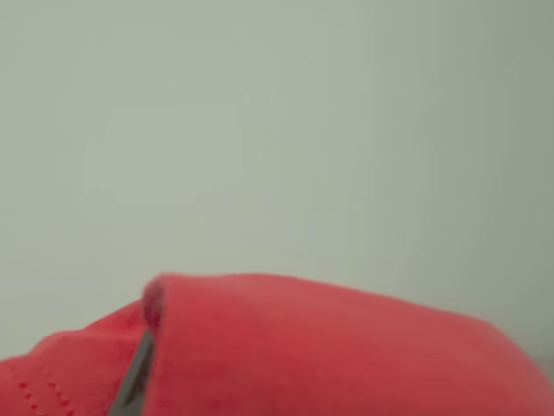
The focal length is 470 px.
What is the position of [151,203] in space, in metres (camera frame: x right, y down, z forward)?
(-0.190, -0.010, 0.707)

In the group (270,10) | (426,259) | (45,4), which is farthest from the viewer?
(426,259)

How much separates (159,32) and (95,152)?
0.187 m

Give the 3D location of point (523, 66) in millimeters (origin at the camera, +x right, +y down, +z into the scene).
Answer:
(368, -209, 851)

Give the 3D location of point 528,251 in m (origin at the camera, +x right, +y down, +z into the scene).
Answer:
(0.427, 0.080, 0.915)

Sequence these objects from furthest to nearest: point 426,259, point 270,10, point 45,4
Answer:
1. point 426,259
2. point 270,10
3. point 45,4

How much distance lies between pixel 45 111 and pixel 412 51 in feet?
1.777

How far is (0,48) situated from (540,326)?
1018 millimetres

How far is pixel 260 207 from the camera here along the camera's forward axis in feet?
2.486

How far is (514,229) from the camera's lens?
898 mm

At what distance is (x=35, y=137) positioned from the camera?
2.112 feet

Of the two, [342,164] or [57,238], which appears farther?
[342,164]

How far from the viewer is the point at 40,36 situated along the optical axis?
63.7cm

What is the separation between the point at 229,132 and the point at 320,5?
21.3 centimetres

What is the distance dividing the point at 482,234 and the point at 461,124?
19.0 centimetres

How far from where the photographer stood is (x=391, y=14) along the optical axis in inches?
30.57

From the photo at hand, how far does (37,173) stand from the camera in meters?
0.648

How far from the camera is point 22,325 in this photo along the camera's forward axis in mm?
655

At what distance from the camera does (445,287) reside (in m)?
0.877

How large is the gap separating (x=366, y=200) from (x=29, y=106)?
52.8cm

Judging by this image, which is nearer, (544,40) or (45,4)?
(45,4)

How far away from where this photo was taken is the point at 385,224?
819 millimetres
